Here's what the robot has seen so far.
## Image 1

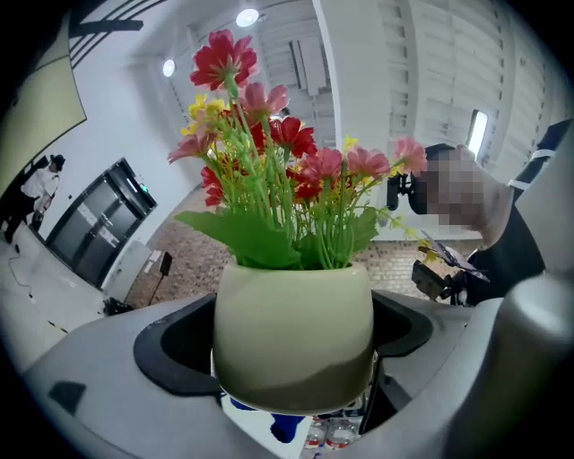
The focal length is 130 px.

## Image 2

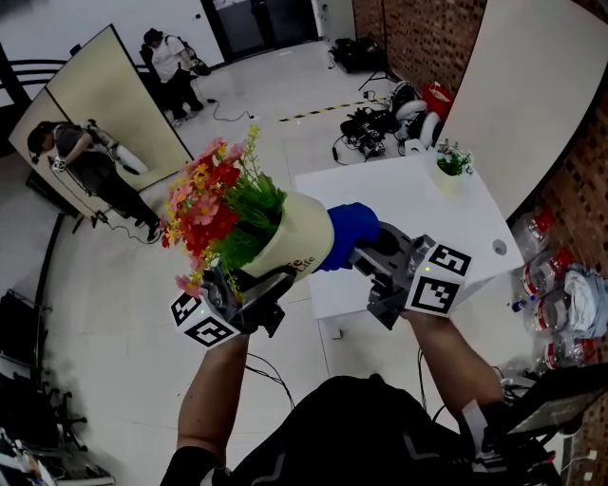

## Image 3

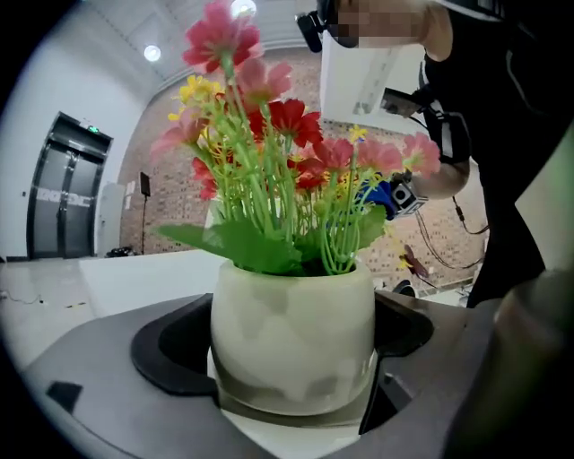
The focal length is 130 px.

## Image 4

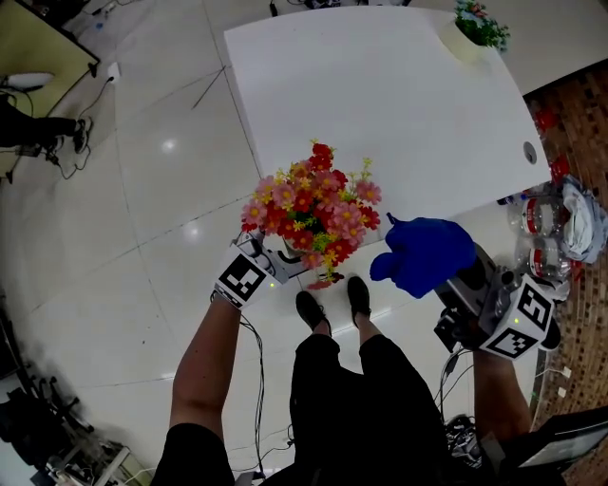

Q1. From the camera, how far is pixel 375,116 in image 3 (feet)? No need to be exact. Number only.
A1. 5

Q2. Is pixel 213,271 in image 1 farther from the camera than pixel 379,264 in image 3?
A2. yes

